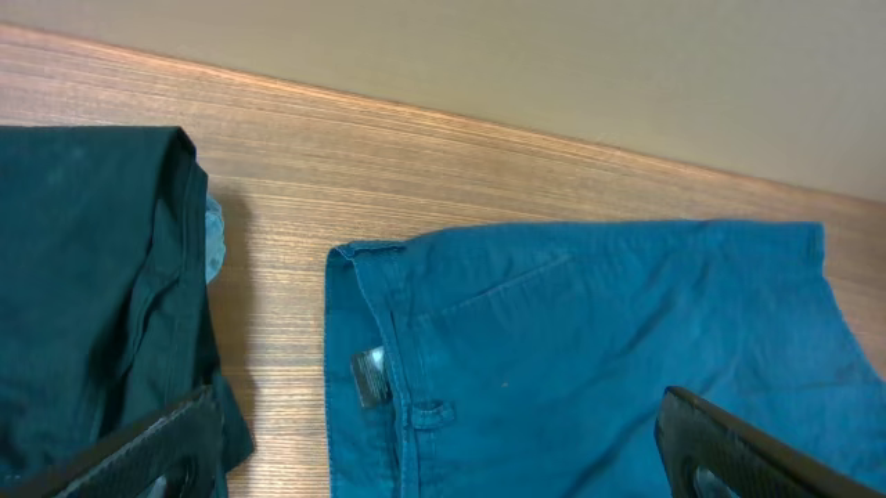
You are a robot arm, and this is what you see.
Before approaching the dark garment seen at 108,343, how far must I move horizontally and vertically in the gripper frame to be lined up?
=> Left 16.4 centimeters and down 6.6 centimeters
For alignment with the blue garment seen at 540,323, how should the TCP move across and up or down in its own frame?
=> Right 7.4 centimeters and down 12.9 centimeters
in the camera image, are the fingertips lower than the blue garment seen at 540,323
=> Yes
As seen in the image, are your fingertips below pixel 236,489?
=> No
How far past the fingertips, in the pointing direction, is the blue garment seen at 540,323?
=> About 21.4 centimeters
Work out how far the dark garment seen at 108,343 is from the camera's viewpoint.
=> About 21.9 centimeters
